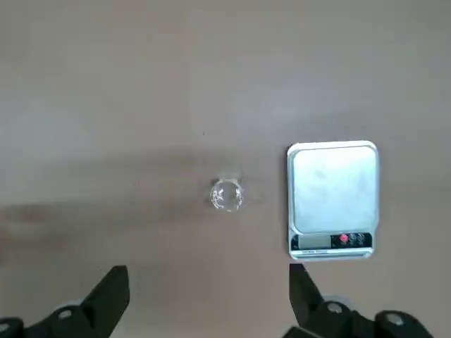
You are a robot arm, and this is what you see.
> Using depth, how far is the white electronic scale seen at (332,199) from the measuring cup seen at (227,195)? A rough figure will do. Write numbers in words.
eighteen centimetres
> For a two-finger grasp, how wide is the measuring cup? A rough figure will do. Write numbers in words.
six centimetres
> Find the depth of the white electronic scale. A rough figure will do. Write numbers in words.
forty-four centimetres
